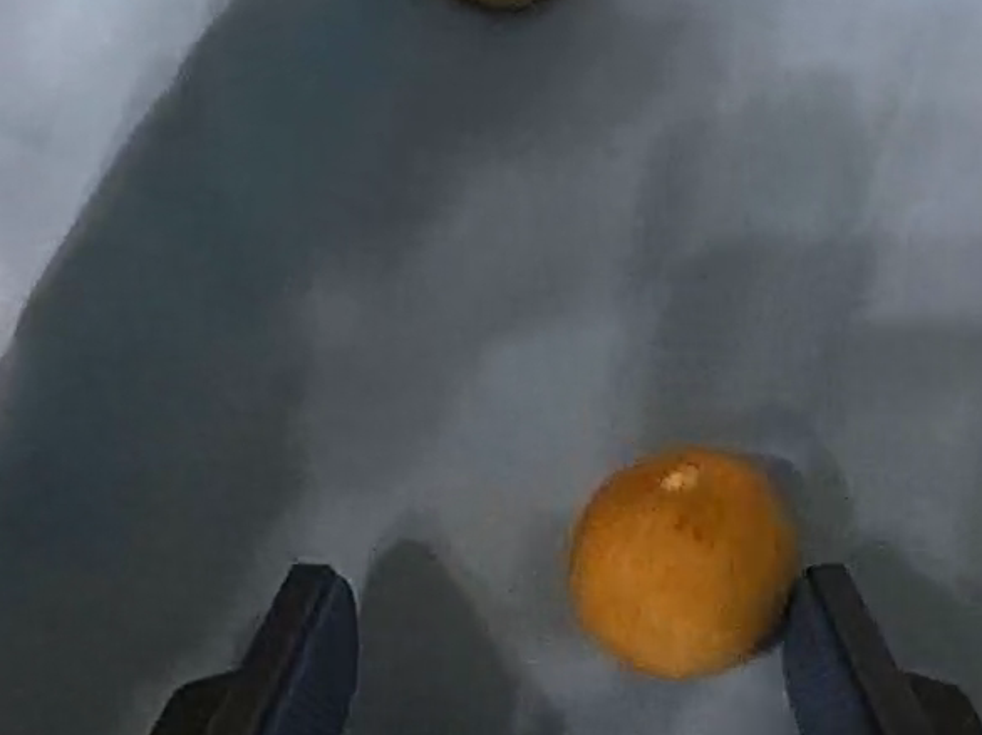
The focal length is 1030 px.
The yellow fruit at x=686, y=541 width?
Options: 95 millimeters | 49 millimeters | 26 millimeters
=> 26 millimeters
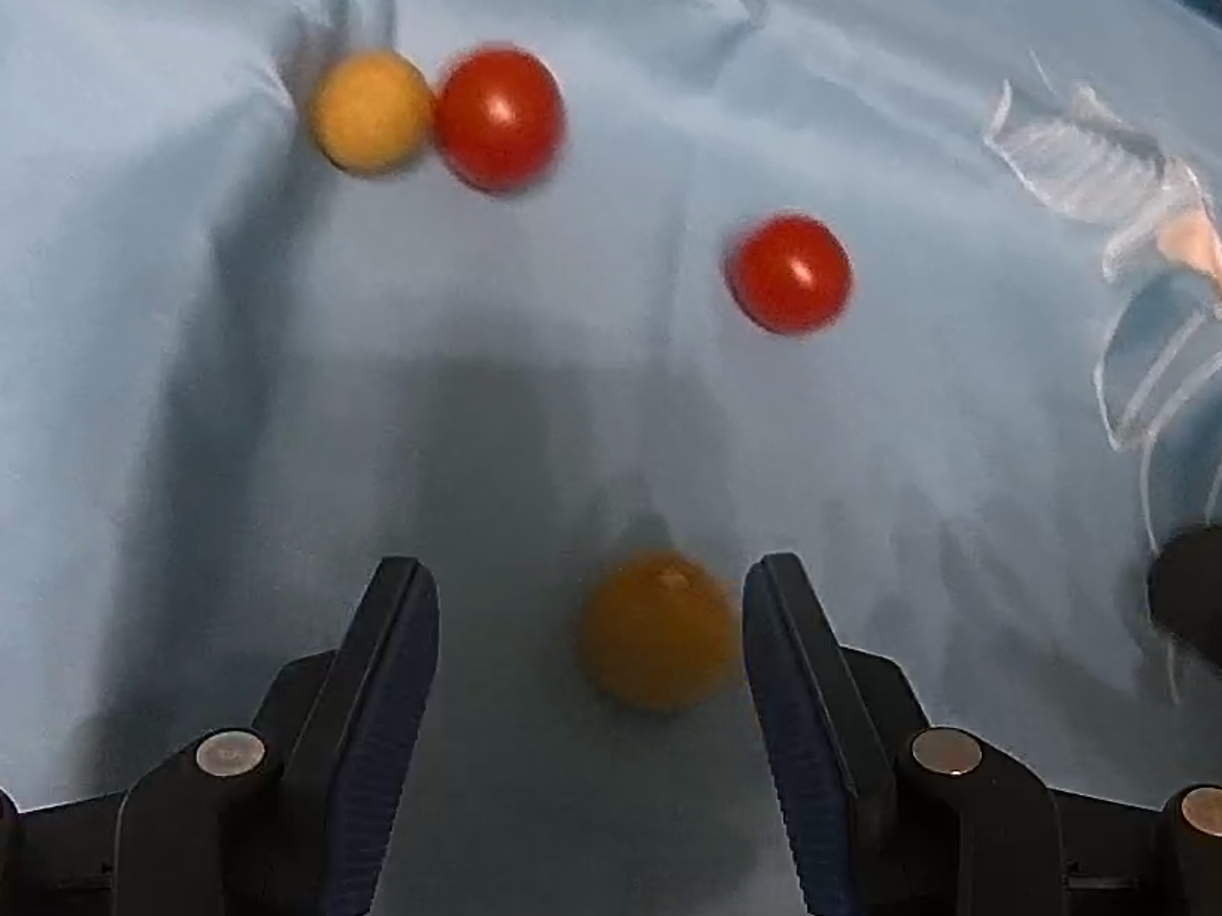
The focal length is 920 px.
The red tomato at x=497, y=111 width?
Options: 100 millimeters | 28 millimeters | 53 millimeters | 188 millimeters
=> 28 millimeters
